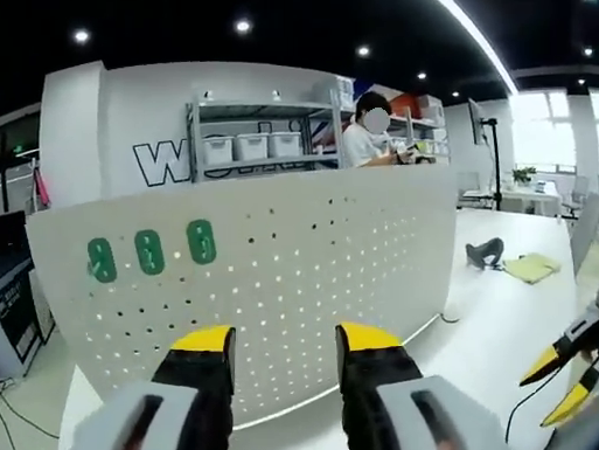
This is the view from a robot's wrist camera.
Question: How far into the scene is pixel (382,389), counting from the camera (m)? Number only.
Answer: 0.056

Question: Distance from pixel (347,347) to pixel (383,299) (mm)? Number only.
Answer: 343

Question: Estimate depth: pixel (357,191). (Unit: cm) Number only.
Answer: 32.0

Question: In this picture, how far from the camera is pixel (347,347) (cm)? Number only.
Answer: 8.0

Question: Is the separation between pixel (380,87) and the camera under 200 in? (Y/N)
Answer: Y.

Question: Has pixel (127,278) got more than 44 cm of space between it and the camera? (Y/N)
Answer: N.

